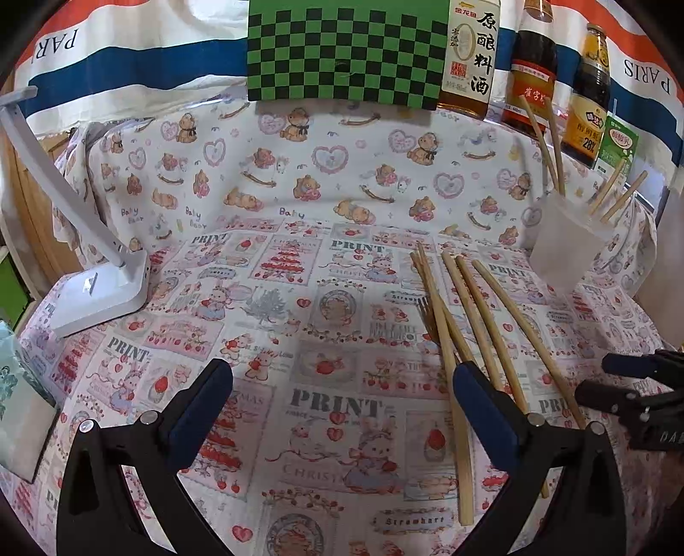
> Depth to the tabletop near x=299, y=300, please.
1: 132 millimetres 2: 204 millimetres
2
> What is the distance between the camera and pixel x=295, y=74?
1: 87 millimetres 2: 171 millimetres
2
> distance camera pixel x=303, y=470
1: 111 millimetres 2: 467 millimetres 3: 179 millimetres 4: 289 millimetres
1
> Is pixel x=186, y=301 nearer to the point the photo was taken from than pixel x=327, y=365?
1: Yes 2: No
2
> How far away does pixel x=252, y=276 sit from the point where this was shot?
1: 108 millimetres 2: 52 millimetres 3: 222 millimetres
3
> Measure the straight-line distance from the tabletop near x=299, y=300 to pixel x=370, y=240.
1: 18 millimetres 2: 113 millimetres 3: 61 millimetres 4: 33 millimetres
2
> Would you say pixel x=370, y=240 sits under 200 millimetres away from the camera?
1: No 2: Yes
1
